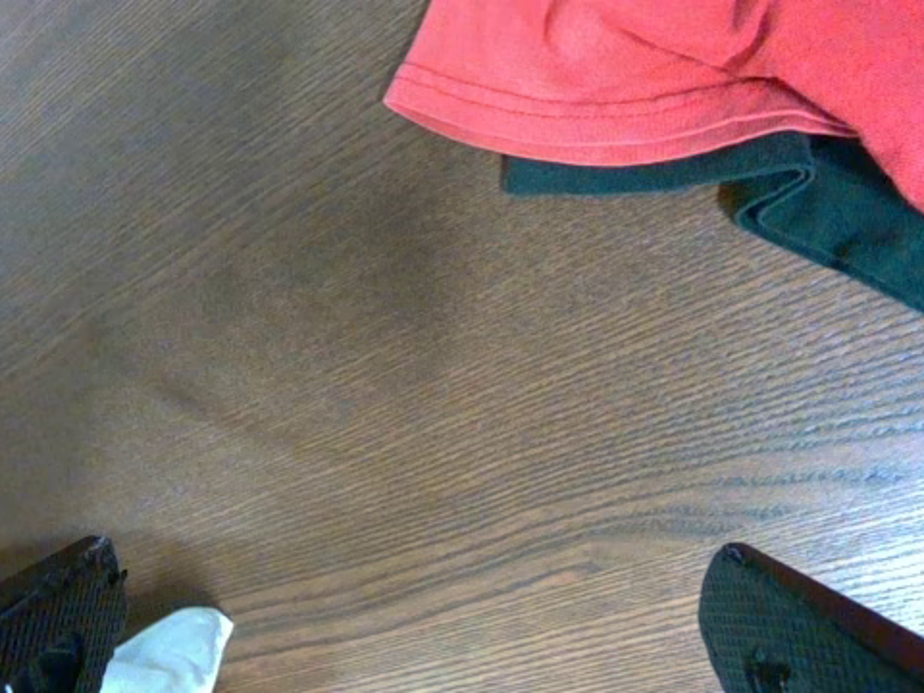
**Question:** the red cloth located at (x=603, y=83) relative to the jaws, all three axes please
Report lengths in centimetres.
**Answer:** Right 6.3 centimeters, up 6.4 centimeters, forward 15.4 centimeters.

**Question:** How far to the left or right of where the gripper is pointing is the dark green garment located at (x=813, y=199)? Report lengths in centimetres.
**Answer:** Right 12.1 centimeters.

**Question:** Tell me the along-axis distance from the gripper's tips to the dark green garment. Report lengths in centimetres.
**Answer:** 11.8 centimeters.

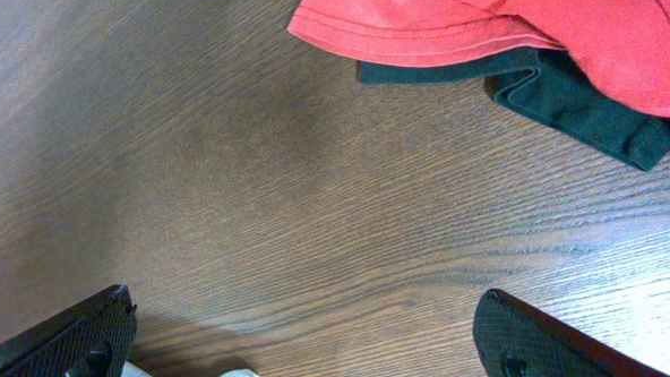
**Question:** the red garment located at (x=414, y=18) relative to the jaws, all three axes please
Report lengths in centimetres.
**Answer:** Right 6.2 centimeters, up 6.4 centimeters, forward 15.5 centimeters.

**Question:** How far to the left or right of where the gripper is pointing is the dark green garment located at (x=542, y=87)? Report lengths in centimetres.
**Answer:** Right 12.2 centimeters.

**Question:** Tell me the along-axis distance from the gripper's tips to the dark green garment located at (x=542, y=87). Report lengths in centimetres.
**Answer:** 11.8 centimeters.

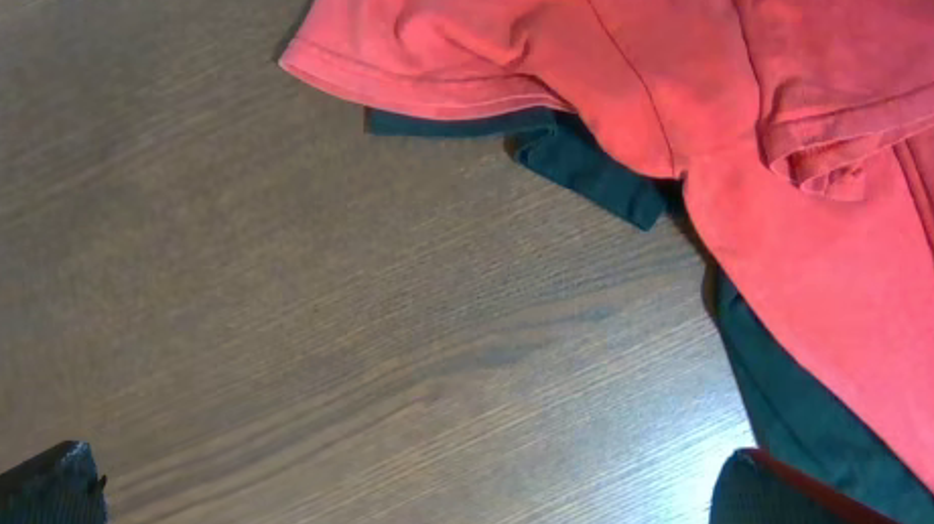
**Question:** the red garment located at (x=784, y=47) relative to the jaws, all three axes please
Report lengths in centimetres.
**Answer:** Right 18.7 centimeters, up 2.3 centimeters, forward 26.6 centimeters.

**Question:** How far to the left or right of where the gripper is pointing is the dark garment located at (x=811, y=433)? Report lengths in centimetres.
**Answer:** Right 19.8 centimeters.

**Question:** Tell me the along-axis distance from the gripper's tips to the dark garment located at (x=811, y=433). Report lengths in centimetres.
**Answer:** 18.3 centimeters.

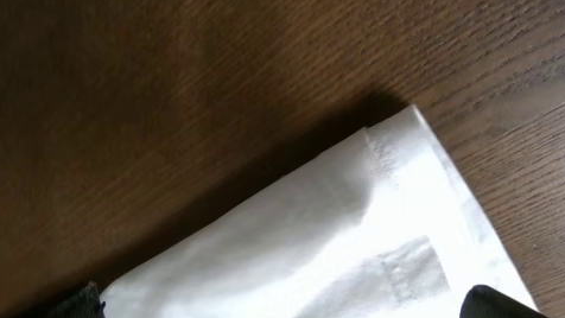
**Question:** How far to the left or right of where the gripper is pointing is the white cloth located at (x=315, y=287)? Report lengths in centimetres.
**Answer:** Right 1.3 centimeters.

**Question:** Tell me the along-axis distance from the gripper's tips to the white cloth. Report lengths in centimetres.
**Answer:** 4.9 centimeters.

